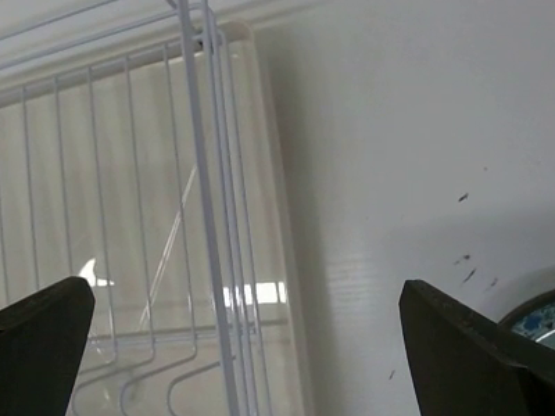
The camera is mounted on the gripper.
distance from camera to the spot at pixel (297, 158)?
38.0 cm.

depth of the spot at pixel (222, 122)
37.4 cm.

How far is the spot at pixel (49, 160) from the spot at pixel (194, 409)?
21.9 cm.

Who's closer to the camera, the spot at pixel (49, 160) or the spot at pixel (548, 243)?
The spot at pixel (548, 243).

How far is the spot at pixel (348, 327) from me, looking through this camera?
36.0 cm.

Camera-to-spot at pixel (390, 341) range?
35.1 cm.

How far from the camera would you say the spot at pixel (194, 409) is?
37.0 cm.

